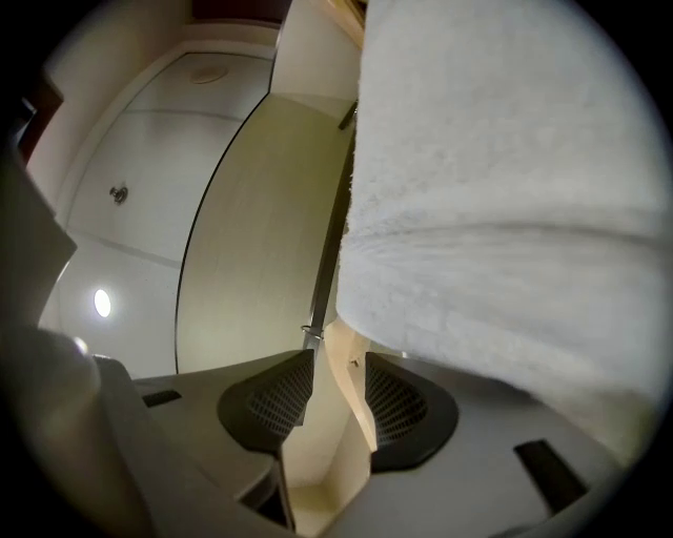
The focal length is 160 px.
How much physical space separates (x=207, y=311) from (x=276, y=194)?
34.3 cm

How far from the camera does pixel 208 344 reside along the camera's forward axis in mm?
321

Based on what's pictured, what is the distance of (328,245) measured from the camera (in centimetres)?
23.3

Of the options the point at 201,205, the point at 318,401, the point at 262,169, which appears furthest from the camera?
the point at 318,401

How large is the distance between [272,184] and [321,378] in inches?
22.54

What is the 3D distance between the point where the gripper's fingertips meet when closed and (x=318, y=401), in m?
0.487

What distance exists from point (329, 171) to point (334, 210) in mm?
286

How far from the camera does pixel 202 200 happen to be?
315 millimetres

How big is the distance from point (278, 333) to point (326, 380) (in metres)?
0.218

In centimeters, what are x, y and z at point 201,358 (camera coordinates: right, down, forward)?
(-35.4, 22.6, 31.0)

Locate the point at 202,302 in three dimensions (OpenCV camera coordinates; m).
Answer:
(-0.329, 0.072, 0.318)

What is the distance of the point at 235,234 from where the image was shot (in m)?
0.346

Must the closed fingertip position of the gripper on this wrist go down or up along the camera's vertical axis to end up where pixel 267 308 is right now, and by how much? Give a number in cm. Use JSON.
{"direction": "down", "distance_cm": 3.8}

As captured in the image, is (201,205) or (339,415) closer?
(201,205)

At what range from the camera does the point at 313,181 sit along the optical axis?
0.417 m

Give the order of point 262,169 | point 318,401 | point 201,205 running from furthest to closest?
point 318,401 > point 262,169 > point 201,205

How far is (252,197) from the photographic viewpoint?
1.178 ft

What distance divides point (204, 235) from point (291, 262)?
0.230m

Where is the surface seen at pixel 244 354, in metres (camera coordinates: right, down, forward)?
(-0.241, 0.214, 0.354)

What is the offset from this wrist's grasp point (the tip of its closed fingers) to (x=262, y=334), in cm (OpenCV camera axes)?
(-18.5, 10.7, 26.6)

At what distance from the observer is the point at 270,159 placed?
37.0 cm

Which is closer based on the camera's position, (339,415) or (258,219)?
(258,219)

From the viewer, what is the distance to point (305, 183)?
40.8cm

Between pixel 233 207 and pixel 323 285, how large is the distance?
12.61 inches

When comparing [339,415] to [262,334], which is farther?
[339,415]

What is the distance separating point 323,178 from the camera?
0.427m
